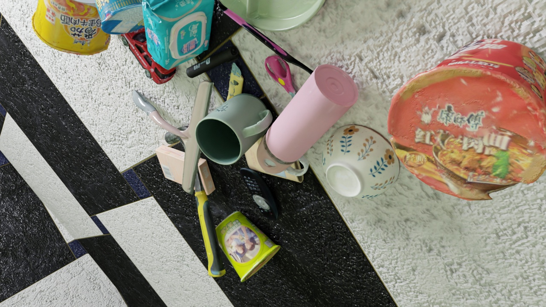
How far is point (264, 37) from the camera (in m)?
0.529
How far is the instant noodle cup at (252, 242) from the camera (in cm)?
85.6
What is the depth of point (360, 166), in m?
0.527
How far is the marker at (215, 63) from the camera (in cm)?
65.4
